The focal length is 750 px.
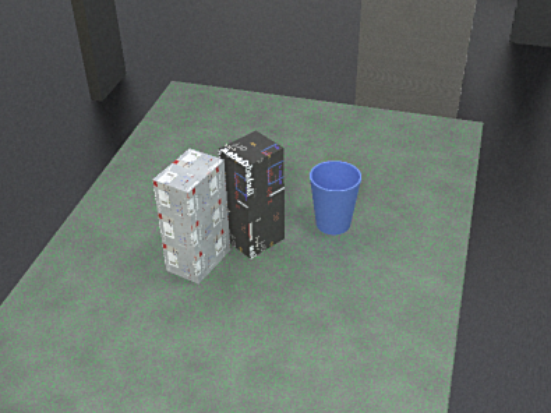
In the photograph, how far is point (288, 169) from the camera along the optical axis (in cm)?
145.1

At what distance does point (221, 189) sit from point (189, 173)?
6.9cm

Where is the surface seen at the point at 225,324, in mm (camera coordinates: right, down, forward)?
(-77, 179, 1137)

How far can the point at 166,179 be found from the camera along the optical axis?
3.662ft

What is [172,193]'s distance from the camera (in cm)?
111.1

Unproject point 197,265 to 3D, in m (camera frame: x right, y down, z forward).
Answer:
(-0.123, 0.094, 1.183)

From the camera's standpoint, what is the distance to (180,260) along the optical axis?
1195 millimetres

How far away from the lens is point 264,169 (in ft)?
3.826

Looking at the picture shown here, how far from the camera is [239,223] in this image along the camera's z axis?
1.227 metres

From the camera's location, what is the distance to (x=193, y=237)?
114.5cm

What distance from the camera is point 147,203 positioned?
4.510 feet
